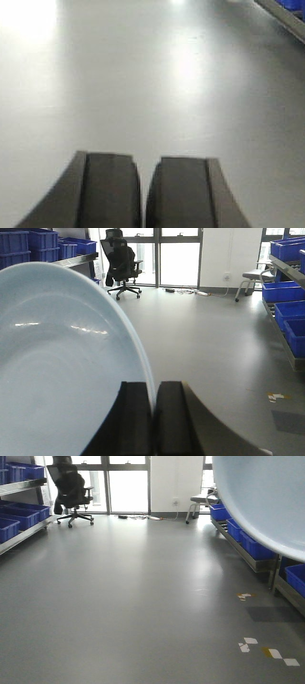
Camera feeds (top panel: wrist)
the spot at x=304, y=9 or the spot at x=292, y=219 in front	The spot at x=292, y=219
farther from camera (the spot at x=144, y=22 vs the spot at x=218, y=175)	The spot at x=144, y=22
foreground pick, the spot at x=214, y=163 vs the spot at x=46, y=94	The spot at x=214, y=163
